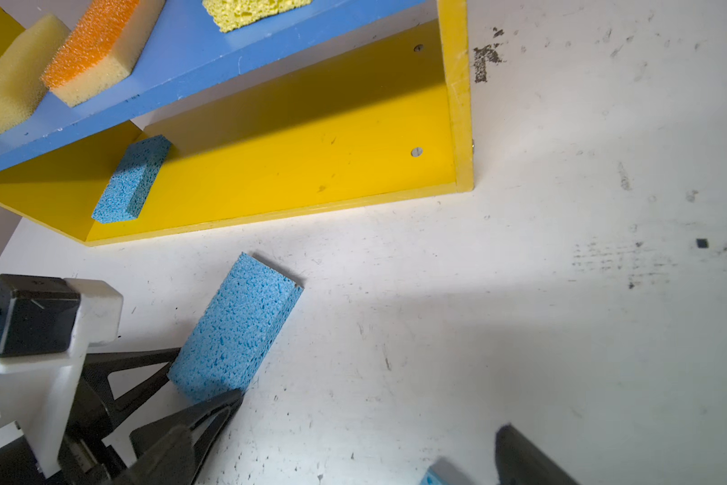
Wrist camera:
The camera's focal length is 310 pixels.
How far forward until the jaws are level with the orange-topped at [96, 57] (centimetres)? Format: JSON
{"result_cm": 17.8}
